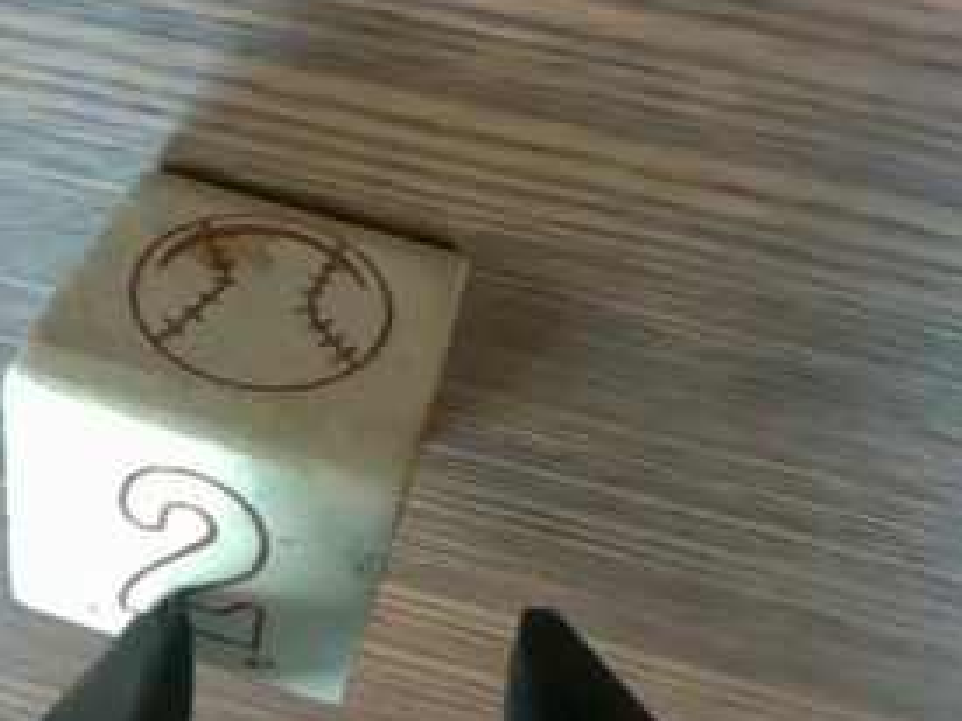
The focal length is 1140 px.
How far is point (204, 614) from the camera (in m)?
0.10
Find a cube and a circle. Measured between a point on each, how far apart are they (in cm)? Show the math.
Cube: pixel (229, 365), depth ~ 8.9 cm
Circle: pixel (260, 295), depth ~ 9.4 cm
Offset in the image plane ~ 0.6 cm
Depth offset = 9.4 - 8.9 = 0.5 cm
Distance = sqrt(offset in the image plane**2 + depth offset**2) = sqrt(0.6**2 + 0.5**2) = 0.8 cm
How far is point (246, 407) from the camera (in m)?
0.09
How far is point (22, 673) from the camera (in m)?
0.17
